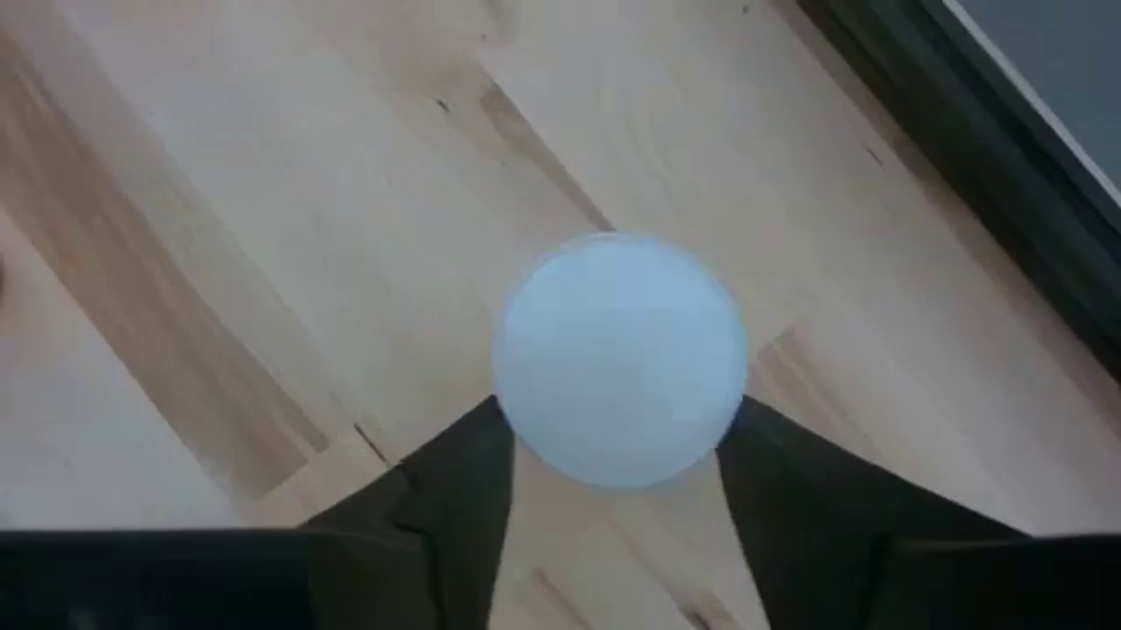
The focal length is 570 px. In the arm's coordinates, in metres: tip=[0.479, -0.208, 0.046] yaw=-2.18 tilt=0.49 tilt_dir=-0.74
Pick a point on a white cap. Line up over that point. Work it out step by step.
White cap: at (620, 338)
Where the gripper would land: (617, 413)
Offset right in the picture: about -0.003 m
Offset up in the picture: about 0.013 m
Picture right, in the arm's axes = (cos(yaw), sin(yaw)) = (cos(-2.18), sin(-2.18)) = (-0.572, -0.820)
Picture up, in the arm's axes = (-sin(yaw), cos(yaw)) = (0.820, -0.572)
Move = offset right * picture right + offset up * picture up = -0.003 * (-0.572, -0.820) + 0.013 * (0.820, -0.572) = (0.012, -0.005) m
New position = tip + move = (0.479, -0.208) + (0.012, -0.005) = (0.491, -0.213) m
Length of the move = sqrt(0.012^2 + (-0.005)^2) = 0.013 m
Lined up before the move (within 0.02 m)? 0.013 < 0.02, so yes
